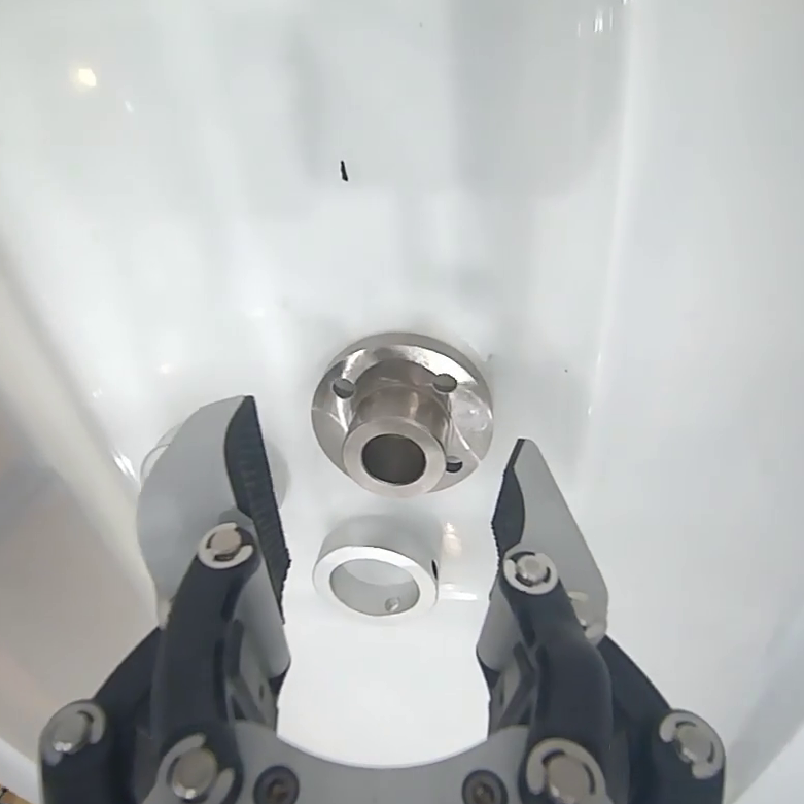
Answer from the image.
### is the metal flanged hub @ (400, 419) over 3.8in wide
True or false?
false

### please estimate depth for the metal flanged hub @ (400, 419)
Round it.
5in

